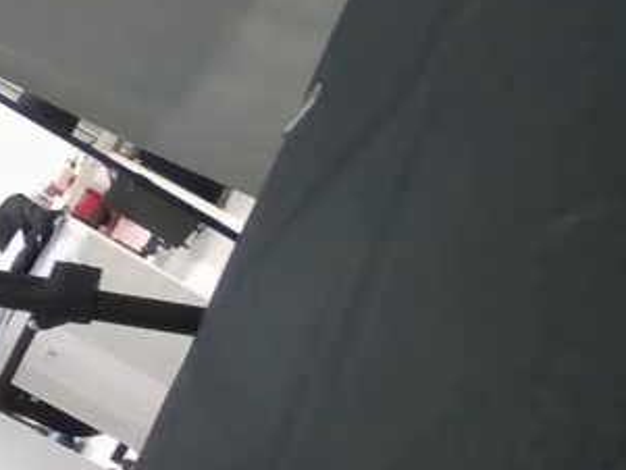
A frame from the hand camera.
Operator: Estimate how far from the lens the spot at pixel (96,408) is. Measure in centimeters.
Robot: 311.2 cm.
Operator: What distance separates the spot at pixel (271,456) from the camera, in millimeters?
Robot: 447 mm.
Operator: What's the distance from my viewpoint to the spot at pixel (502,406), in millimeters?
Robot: 295 mm.
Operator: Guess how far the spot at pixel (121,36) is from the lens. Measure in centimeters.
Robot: 199.4 cm.
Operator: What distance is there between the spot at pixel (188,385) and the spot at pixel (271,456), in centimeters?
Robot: 21.8 cm.
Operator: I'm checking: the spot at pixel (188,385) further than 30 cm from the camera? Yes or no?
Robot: Yes.
